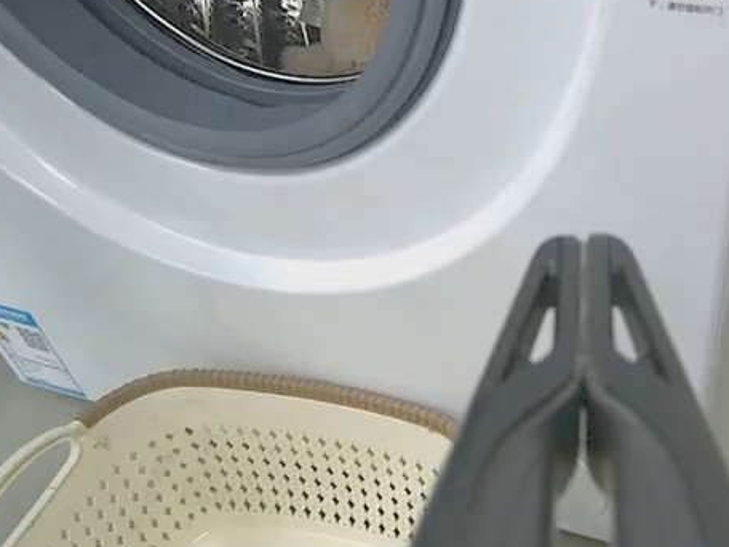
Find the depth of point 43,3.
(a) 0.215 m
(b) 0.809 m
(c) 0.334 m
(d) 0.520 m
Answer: (d)
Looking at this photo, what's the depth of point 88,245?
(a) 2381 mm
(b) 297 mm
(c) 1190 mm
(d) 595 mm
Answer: (d)
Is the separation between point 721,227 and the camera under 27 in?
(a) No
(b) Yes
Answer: (b)
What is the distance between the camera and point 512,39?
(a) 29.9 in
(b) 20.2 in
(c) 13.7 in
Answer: (c)
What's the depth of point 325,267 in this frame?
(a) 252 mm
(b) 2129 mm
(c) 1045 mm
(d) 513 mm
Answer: (d)
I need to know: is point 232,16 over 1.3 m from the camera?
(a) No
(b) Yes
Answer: (a)
